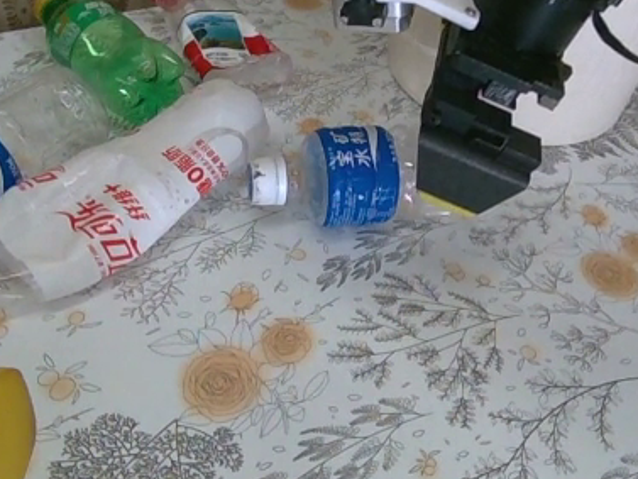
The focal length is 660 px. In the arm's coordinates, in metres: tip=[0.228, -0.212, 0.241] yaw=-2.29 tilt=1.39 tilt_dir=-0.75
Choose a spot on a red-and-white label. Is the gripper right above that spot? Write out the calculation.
Red-and-white label: pixel (119, 212)
Spot straight below the gripper: below the image
Offset right in the image ≈ -0.108 m
Offset up in the image ≈ 0.222 m
Image right, in the arm's axes = (cos(yaw), sin(yaw)) = (cos(-2.29), sin(-2.29)) = (-0.659, -0.752)
Image up, in the arm's axes = (-sin(yaw), cos(yaw)) = (0.752, -0.659)
Move = offset right * image right + offset up * image up = -0.108 * (-0.659, -0.752) + 0.222 * (0.752, -0.659) = (0.238, -0.065) m
Goal = tip + move = (0.228, -0.212) + (0.238, -0.065) = (0.466, -0.277) m
Distance to move = sqrt(0.238^2 + (-0.065)^2) = 0.247 m
Lined up (within 0.02 m)? 0.247 >= 0.02, so no
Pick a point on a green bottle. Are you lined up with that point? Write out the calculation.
Green bottle: pixel (110, 53)
Spot straight below the gripper: below the image
Offset right in the image ≈ -0.151 m
Offset up in the image ≈ 0.365 m
Image right, in the arm's axes = (cos(yaw), sin(yaw)) = (cos(-2.29), sin(-2.29)) = (-0.659, -0.752)
Image up, in the arm's axes = (-sin(yaw), cos(yaw)) = (0.752, -0.659)
Move = offset right * image right + offset up * image up = -0.151 * (-0.659, -0.752) + 0.365 * (0.752, -0.659) = (0.374, -0.127) m
Goal = tip + move = (0.228, -0.212) + (0.374, -0.127) = (0.602, -0.339) m
Distance to move = sqrt(0.374^2 + (-0.127)^2) = 0.395 m
Lined up (within 0.02 m)? 0.395 >= 0.02, so no
